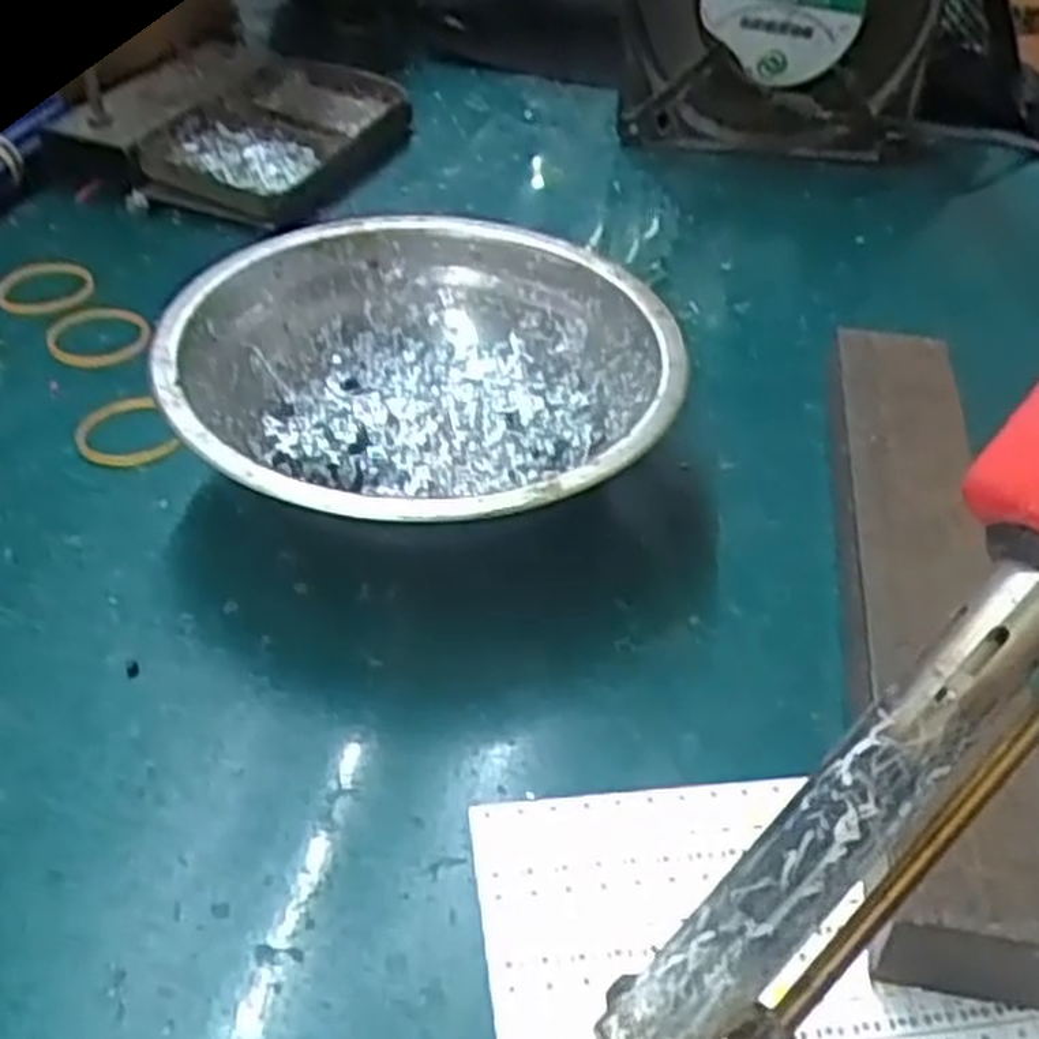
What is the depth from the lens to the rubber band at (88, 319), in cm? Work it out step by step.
Edge pixels: (45, 338), (150, 338)
Physical size across the view ~ 3.2 cm
Size in the image = 150 - 45 = 105 px
Focal length ~ 1090 px
Depth = focal length * physical size / size in the image = 1090 * 3.2 / 105 = 33.2 cm
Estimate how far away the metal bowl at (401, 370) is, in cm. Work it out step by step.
Edge pixels: (148, 370), (691, 370)
Physical size across the view ~ 14.0 cm
Size in the image = 691 - 148 = 543 px
Depth = focal length * physical size / size in the image = 1090 * 14.0 / 543 = 28.1 cm
